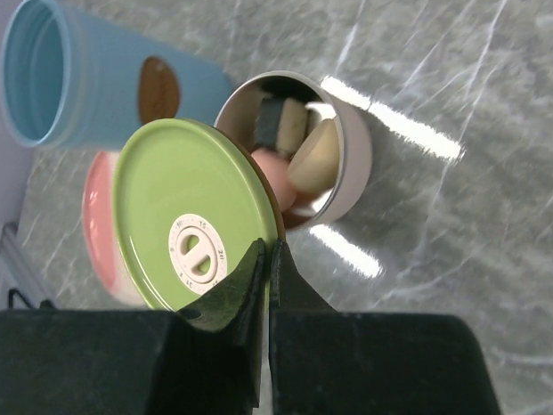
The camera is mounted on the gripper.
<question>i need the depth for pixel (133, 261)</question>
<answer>20.5 cm.</answer>
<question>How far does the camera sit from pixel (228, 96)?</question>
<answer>34.4 cm.</answer>
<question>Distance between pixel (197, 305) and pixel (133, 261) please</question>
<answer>13.9 cm.</answer>
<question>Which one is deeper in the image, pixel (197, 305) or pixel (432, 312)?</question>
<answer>Pixel (432, 312).</answer>
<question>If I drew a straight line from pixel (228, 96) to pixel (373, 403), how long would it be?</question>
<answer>34.4 cm.</answer>
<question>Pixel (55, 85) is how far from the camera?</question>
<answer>30.2 cm.</answer>
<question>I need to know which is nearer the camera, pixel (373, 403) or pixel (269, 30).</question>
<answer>Pixel (373, 403).</answer>
